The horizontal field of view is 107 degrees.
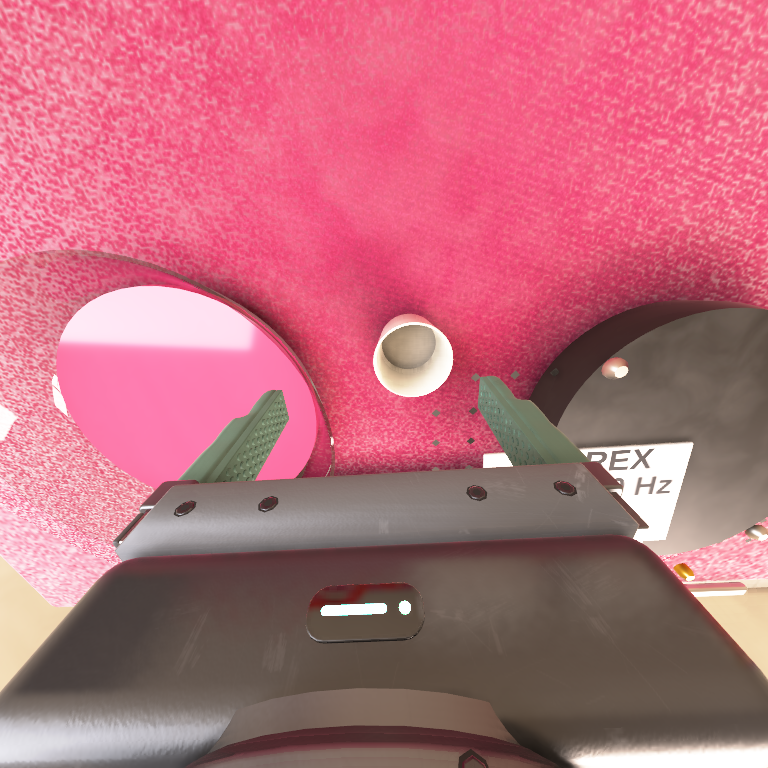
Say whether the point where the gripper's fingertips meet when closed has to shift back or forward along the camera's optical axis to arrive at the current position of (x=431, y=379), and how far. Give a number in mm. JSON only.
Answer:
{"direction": "forward", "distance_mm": 110}

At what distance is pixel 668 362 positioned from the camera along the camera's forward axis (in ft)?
0.825

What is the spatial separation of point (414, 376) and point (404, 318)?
6.3 centimetres

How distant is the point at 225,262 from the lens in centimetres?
27.0

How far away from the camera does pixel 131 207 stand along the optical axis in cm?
25.1

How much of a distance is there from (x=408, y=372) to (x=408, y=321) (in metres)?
0.073

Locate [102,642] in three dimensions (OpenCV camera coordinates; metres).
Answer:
(-0.045, 0.041, 0.045)

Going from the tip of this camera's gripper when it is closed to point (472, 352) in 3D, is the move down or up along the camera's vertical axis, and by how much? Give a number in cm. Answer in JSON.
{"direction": "up", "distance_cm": 4.3}

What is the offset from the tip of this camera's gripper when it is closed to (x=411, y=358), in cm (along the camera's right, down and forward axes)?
(3.1, -3.6, 13.9)

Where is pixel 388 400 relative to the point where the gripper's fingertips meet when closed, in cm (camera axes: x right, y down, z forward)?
(0.7, 1.1, 17.1)

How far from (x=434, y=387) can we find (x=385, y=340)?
0.074 metres

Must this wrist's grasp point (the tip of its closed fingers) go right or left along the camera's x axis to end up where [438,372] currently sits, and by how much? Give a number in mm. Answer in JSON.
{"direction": "right", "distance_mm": 54}

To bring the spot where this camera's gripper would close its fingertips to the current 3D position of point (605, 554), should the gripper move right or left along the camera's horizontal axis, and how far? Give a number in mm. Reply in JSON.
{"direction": "right", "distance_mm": 42}

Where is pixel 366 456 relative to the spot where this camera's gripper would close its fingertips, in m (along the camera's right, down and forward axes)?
(-0.021, 0.087, 0.207)

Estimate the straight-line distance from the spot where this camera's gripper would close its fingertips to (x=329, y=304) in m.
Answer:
0.161

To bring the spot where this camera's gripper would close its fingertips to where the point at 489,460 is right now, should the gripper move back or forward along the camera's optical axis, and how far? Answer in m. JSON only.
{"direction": "forward", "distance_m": 0.116}

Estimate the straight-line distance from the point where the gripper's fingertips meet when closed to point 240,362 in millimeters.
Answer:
181

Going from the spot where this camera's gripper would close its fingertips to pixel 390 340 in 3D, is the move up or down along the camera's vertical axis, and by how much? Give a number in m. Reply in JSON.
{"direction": "up", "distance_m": 0.053}

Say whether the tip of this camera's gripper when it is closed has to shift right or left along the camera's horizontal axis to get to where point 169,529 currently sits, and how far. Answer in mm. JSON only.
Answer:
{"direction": "left", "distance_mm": 47}

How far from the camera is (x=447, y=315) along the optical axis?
0.956ft
